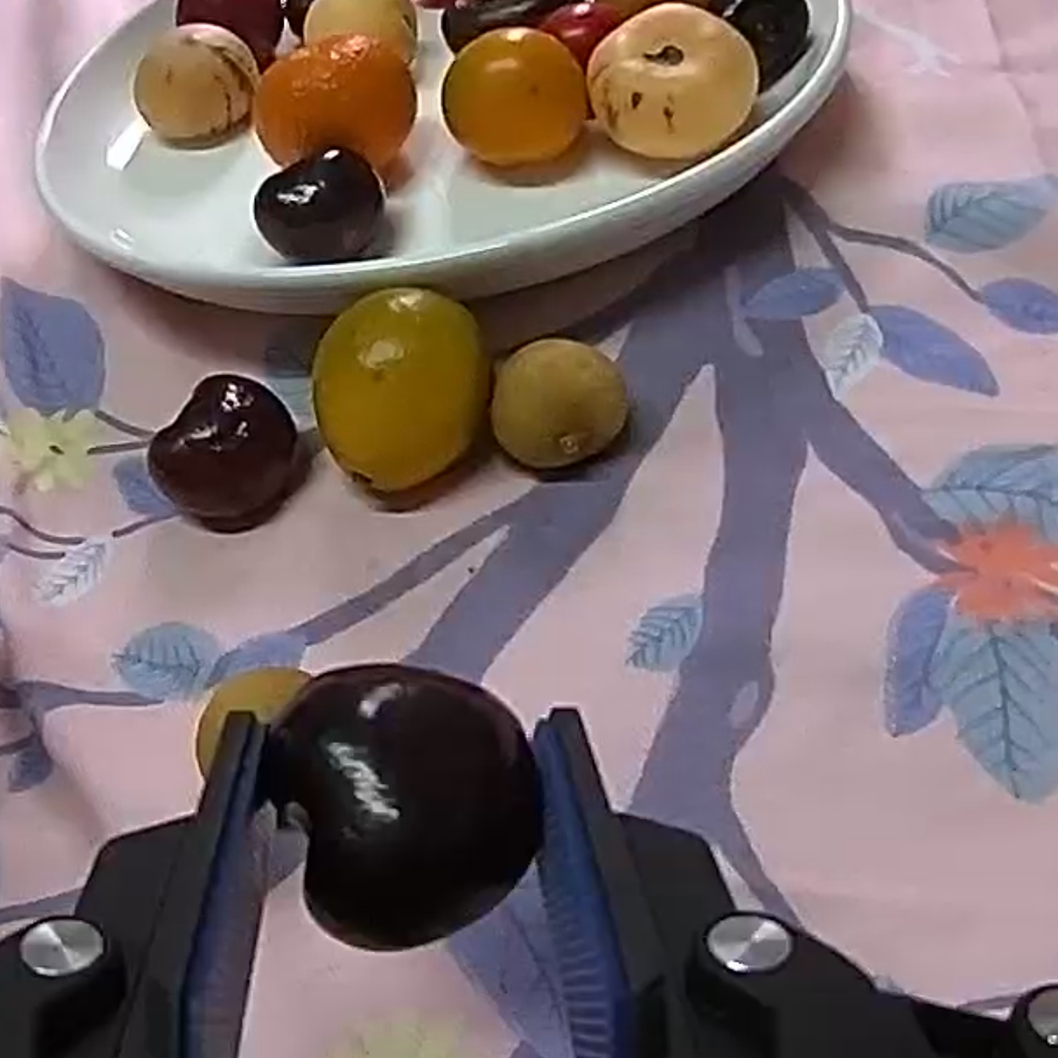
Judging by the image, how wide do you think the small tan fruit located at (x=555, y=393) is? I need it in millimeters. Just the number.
28
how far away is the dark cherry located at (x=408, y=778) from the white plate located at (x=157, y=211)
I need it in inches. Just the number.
9.8
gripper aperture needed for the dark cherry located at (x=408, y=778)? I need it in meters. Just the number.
0.026
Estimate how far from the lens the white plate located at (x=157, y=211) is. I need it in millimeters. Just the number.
317
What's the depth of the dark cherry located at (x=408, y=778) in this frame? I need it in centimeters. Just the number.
10.7
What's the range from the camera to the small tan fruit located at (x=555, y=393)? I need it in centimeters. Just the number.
21.4
